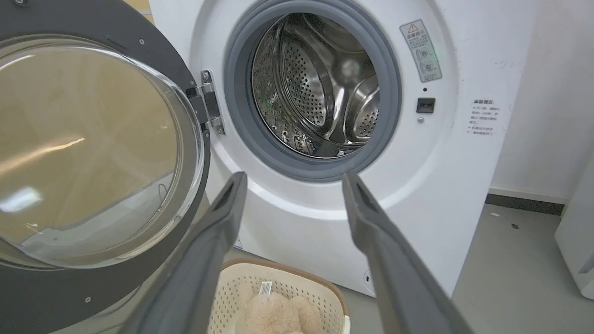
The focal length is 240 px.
point <183, 263> or point <437, 187> nearer to camera
Answer in a sentence. In the comparison between point <183, 263> and point <437, 187>, the closer to the camera is point <183, 263>.
When you look at this photo, can you tell me which of the two, point <508, 19> or point <303, 25>, is positioned farther away from the camera that took it? Answer in a sentence. Comparing point <303, 25> and point <508, 19>, the more distant object is point <303, 25>.
Estimate the camera's range to point <461, 59>. Give it in inches. Tell me briefly. The camera depth at point <461, 59> is 11.3 inches.
From point <514, 232>, how far is point <437, 187>, in inches? Tell me briefly. Going straight from point <514, 232> to point <437, 187> covers 22.9 inches.
